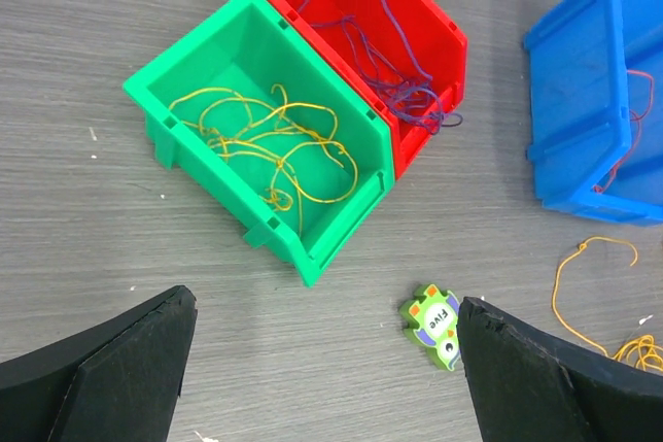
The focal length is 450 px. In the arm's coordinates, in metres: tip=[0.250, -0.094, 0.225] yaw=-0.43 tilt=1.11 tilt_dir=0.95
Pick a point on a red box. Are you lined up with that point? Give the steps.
Red box: pixel (438, 40)
Going straight down, the gripper lands at: (229, 323)
Offset right in the image ~ 0.155 m
Offset up in the image ~ 0.240 m
Image right, in the arm's axes = (cos(yaw), sin(yaw)) = (cos(-0.43), sin(-0.43)) = (0.909, -0.417)
Image up, in the arm's axes = (-sin(yaw), cos(yaw)) = (0.417, 0.909)
Move = offset right * image right + offset up * image up = 0.155 * (0.909, -0.417) + 0.240 * (0.417, 0.909) = (0.241, 0.154) m
Goal = tip + move = (0.250, -0.094) + (0.241, 0.154) = (0.491, 0.060) m
Length of the move = sqrt(0.241**2 + 0.154**2) = 0.286 m
Lined up (within 0.02 m)? 0.286 >= 0.02, so no
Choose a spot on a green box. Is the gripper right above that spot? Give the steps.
Green box: pixel (244, 54)
Going straight down, the gripper lands at: (229, 323)
Offset right in the image ~ -0.003 m
Offset up in the image ~ 0.213 m
Image right, in the arm's axes = (cos(yaw), sin(yaw)) = (cos(-0.43), sin(-0.43)) = (0.909, -0.417)
Image up, in the arm's axes = (-sin(yaw), cos(yaw)) = (0.417, 0.909)
Move = offset right * image right + offset up * image up = -0.003 * (0.909, -0.417) + 0.213 * (0.417, 0.909) = (0.086, 0.195) m
Goal = tip + move = (0.250, -0.094) + (0.086, 0.195) = (0.336, 0.101) m
Length of the move = sqrt(0.086**2 + 0.195**2) = 0.213 m
Lined up (within 0.02 m)? 0.213 >= 0.02, so no
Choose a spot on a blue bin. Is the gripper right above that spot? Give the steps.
Blue bin: pixel (598, 38)
Going straight down, the gripper lands at: (229, 323)
Offset right in the image ~ 0.315 m
Offset up in the image ~ 0.265 m
Image right, in the arm's axes = (cos(yaw), sin(yaw)) = (cos(-0.43), sin(-0.43)) = (0.909, -0.417)
Image up, in the arm's axes = (-sin(yaw), cos(yaw)) = (0.417, 0.909)
Move = offset right * image right + offset up * image up = 0.315 * (0.909, -0.417) + 0.265 * (0.417, 0.909) = (0.397, 0.110) m
Goal = tip + move = (0.250, -0.094) + (0.397, 0.110) = (0.647, 0.016) m
Length of the move = sqrt(0.397**2 + 0.110**2) = 0.412 m
Lined up (within 0.02 m)? 0.412 >= 0.02, so no
